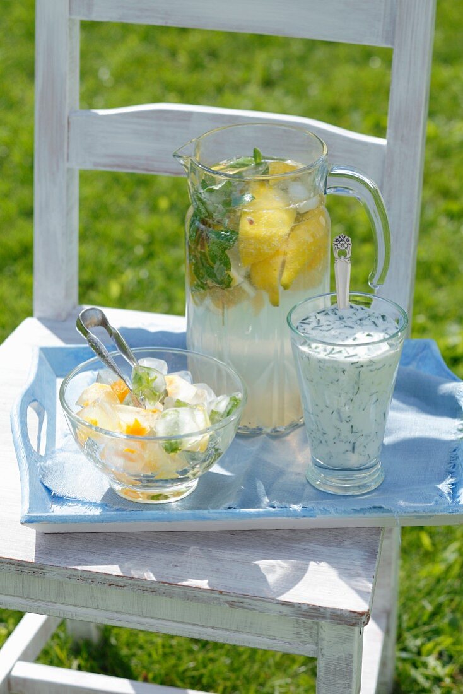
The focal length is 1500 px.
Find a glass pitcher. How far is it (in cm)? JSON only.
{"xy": [263, 252], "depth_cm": 117.0}
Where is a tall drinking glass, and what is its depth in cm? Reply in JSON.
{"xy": [345, 384], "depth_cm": 110.8}
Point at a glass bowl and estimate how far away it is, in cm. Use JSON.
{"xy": [154, 452], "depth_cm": 110.4}
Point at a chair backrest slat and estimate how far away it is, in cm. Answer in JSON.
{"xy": [181, 125], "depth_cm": 141.3}
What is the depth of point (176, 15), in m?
1.393
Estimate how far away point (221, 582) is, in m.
1.095
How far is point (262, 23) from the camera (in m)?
1.373
